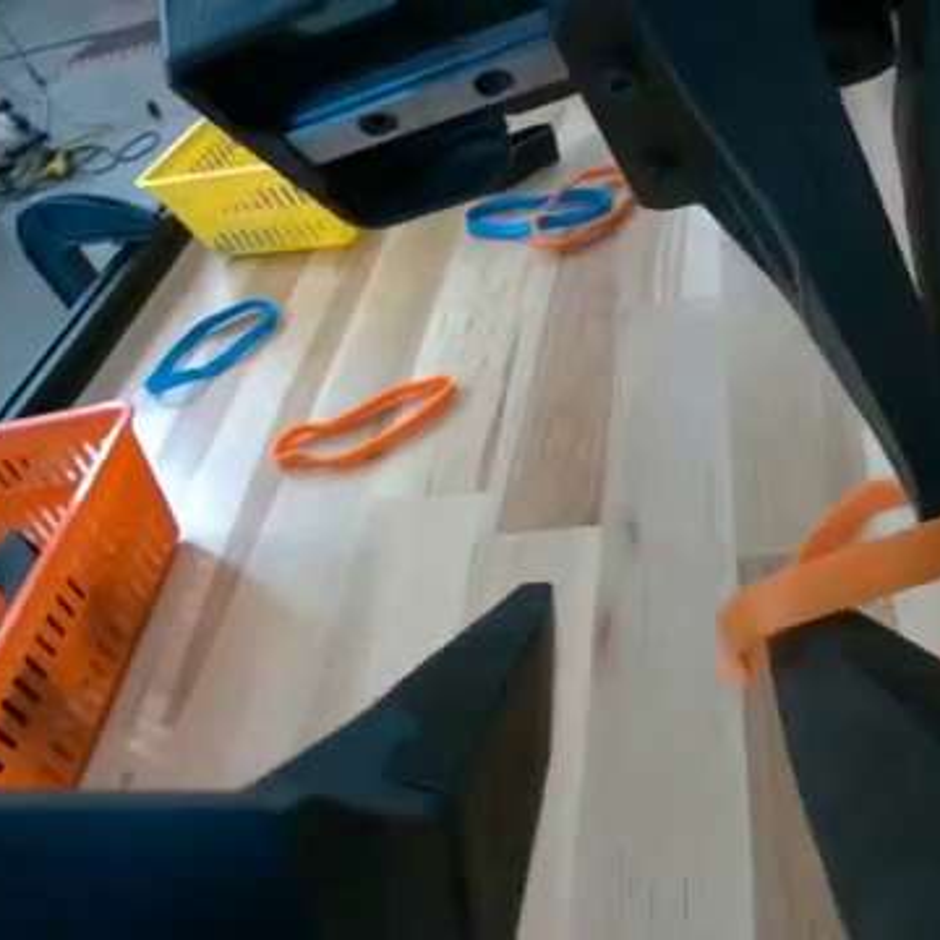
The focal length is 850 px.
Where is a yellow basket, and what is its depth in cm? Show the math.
Pixel: (244, 210)
Edges: (165, 152), (298, 249)
Size in pixels = √((298 - 165)² + (249 - 152)²) = 165 px
True size ≈ 9.5 cm
Distance from the camera = focal length · true size / size in pixels = 850 · 9.5 / 165 = 48.9 cm
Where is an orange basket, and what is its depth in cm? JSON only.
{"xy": [48, 479], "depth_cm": 31.5}
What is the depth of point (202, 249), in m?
0.501
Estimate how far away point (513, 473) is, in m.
0.309
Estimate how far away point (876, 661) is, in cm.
8.0
